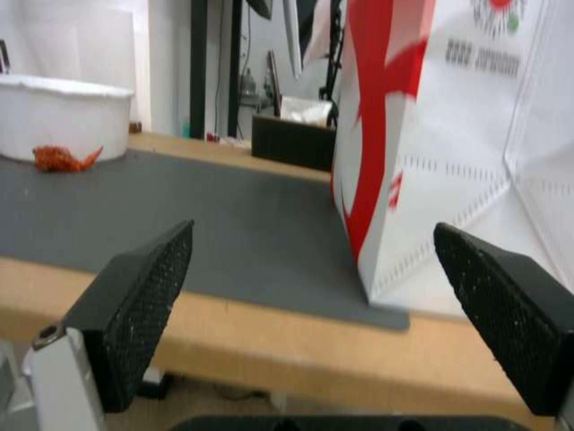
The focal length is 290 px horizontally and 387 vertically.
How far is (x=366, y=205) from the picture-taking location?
26.6 cm

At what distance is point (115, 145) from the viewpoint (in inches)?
20.36

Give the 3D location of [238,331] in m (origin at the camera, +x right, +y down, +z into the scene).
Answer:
(-0.035, 0.063, 0.210)

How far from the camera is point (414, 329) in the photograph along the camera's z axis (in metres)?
0.233

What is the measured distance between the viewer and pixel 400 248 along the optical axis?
0.233 meters

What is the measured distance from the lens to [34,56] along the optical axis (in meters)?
0.809

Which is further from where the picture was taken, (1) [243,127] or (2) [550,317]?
(1) [243,127]

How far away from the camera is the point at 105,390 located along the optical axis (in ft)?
0.233

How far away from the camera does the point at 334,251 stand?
1.096 ft

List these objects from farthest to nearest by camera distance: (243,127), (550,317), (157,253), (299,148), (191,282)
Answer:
(243,127), (299,148), (191,282), (157,253), (550,317)

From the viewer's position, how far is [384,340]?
0.218 meters

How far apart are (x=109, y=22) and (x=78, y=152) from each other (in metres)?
0.405

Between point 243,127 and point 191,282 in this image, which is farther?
point 243,127

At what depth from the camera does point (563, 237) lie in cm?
22.9

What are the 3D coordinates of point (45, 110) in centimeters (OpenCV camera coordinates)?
(-36.0, -12.0, 42.7)

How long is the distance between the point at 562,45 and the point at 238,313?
27.5 centimetres

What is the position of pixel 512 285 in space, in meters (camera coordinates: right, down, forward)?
(0.066, 0.015, 0.083)

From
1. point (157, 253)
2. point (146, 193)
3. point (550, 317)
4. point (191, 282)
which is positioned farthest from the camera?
point (146, 193)

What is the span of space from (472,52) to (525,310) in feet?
0.575

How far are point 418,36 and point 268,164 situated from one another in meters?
0.486

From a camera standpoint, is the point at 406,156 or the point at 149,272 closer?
the point at 149,272

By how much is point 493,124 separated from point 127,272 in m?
0.247

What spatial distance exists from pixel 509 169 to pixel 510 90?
4.4 centimetres
